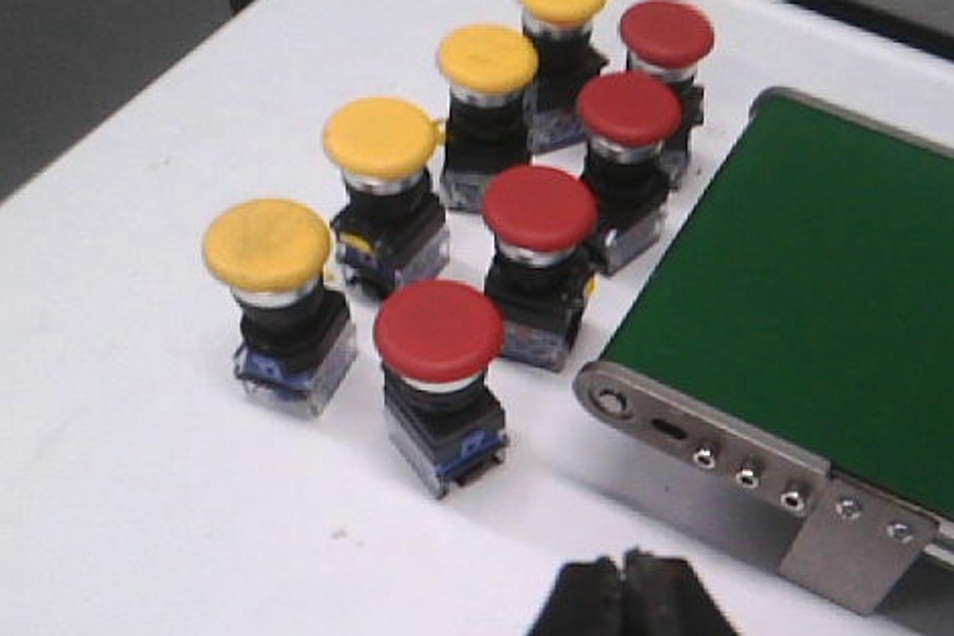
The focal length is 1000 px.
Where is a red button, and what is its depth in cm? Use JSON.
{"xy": [438, 332], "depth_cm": 29.7}
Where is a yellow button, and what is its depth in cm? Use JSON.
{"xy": [271, 244], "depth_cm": 31.0}
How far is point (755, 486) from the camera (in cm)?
29.9
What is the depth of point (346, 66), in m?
0.474
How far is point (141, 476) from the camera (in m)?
0.342
